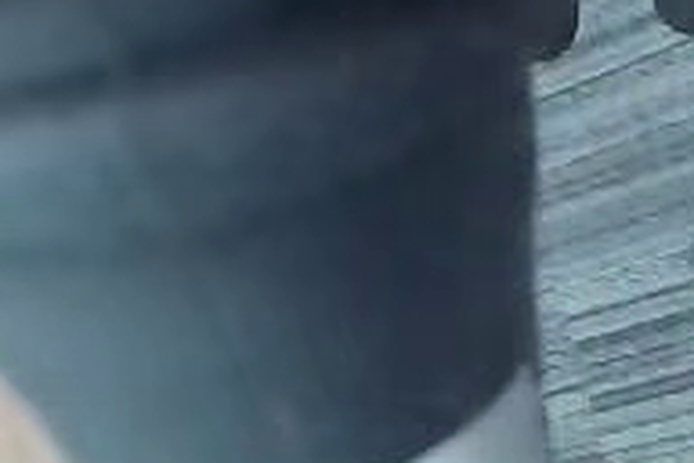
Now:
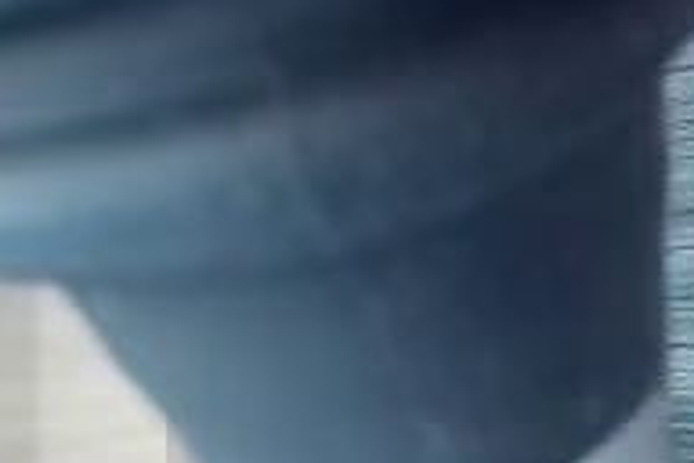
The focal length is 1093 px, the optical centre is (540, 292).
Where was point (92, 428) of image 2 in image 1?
out of view
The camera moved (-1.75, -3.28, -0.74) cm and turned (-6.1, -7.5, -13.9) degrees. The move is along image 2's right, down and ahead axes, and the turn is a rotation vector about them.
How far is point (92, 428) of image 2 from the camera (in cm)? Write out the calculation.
Match in image 1: out of view, so can't triangulate
Depth ~ 81.3 cm
